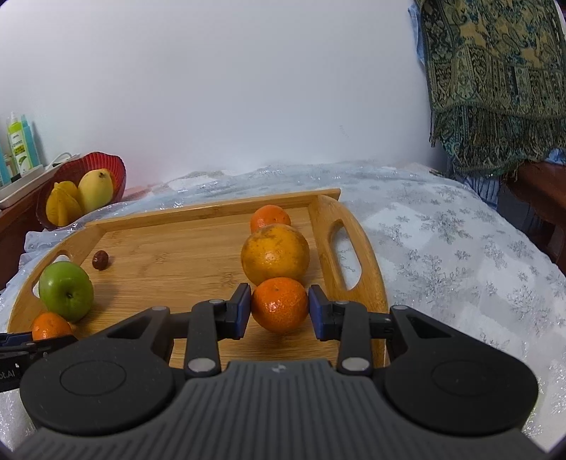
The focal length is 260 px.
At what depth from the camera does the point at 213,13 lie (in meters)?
0.430

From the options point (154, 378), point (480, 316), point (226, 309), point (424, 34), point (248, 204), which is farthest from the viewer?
point (424, 34)

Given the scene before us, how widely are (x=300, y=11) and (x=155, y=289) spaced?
23.17 inches

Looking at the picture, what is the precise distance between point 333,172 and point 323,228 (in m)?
0.202

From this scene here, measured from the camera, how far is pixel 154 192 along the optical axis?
50.5cm

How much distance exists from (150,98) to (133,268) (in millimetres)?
470

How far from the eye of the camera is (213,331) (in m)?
0.075

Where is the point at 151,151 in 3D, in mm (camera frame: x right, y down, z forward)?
(-325, -188, 591)

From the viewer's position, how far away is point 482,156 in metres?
0.441

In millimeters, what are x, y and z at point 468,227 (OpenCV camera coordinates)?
(236, 2, 271)

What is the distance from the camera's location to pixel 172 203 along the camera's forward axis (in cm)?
39.8

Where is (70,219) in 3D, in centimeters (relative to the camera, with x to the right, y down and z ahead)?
(-36.7, -1.1, 35.3)

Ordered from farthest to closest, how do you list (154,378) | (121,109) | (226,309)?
(121,109) > (226,309) > (154,378)

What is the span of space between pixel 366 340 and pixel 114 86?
0.726 meters

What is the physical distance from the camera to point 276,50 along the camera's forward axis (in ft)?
1.583

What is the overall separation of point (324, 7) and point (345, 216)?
509 millimetres

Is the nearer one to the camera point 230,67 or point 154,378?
point 154,378

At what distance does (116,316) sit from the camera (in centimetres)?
19.4

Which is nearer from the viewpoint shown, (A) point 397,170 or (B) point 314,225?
(B) point 314,225

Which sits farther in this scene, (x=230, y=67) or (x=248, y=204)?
(x=230, y=67)

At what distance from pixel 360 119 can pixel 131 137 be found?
56.7 cm

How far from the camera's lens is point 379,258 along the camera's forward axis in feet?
0.775

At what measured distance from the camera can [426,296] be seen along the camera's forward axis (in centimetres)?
18.9
